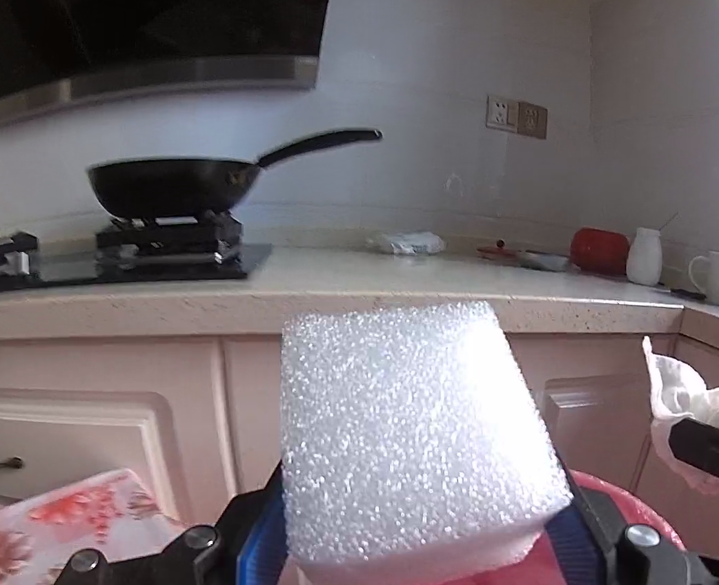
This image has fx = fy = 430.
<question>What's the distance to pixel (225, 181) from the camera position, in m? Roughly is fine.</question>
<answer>Pixel (225, 181) sits about 0.59m away.</answer>
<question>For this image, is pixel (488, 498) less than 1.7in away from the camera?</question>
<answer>Nope</answer>
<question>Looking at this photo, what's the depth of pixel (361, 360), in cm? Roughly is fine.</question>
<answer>Its depth is about 11cm.</answer>
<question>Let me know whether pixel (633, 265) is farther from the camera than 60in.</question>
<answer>Nope</answer>
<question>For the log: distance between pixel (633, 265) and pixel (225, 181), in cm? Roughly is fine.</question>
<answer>73cm</answer>
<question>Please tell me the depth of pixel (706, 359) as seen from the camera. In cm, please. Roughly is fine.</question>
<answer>Its depth is about 42cm.</answer>
